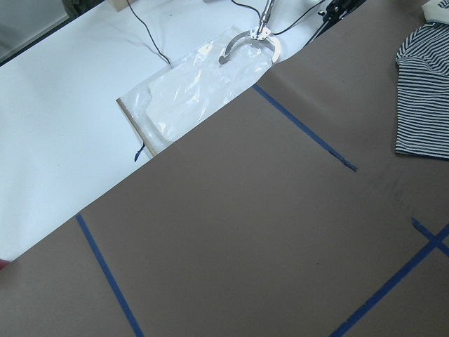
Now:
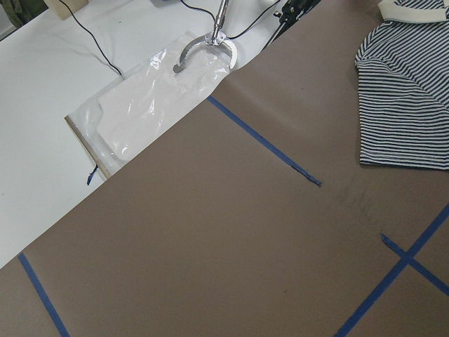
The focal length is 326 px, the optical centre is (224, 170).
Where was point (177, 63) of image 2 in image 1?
[223, 55]
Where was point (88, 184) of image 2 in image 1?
[135, 160]
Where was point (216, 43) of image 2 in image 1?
[260, 38]
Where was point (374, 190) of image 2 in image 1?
[408, 178]
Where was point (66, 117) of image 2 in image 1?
[117, 99]
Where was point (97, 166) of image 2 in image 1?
[145, 145]
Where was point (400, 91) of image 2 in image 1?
[438, 88]
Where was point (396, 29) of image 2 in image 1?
[438, 30]
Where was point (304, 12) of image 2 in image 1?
[347, 12]
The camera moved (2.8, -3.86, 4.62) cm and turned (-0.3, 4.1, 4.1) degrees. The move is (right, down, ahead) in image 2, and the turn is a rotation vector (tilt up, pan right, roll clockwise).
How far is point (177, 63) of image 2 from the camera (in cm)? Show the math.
In image 1: (223, 55)
Lens distortion: small
Without the rotation = (223, 55) rotated by (0.3, -4.1, -4.1) degrees = (191, 54)
Shift in x = 191 - 177 = 14 px
Pixels from centre = 191 - 224 = -33 px
Depth = (focal length · move right - pixels from centre · move ahead) / shift = (326 · 2.8 - (-33) · 4.62) / 14 = (912.8 - (-152.46)) / 14 = 1065.26 / 14 = 76.1 cm
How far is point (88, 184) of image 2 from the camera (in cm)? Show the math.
In image 1: (135, 160)
Lens distortion: small
Without the rotation = (135, 160) rotated by (0.3, -4.1, -4.1) degrees = (109, 165)
Shift in x = 109 - 88 = 21 px
Pixels from centre = 109 - 224 = -115 px
Depth = (focal length · move right - pixels from centre · move ahead) / shift = (326 · 2.8 - (-115) · 4.62) / 21 = (912.8 - (-531.3)) / 21 = 1444.1 / 21 = 68.8 cm
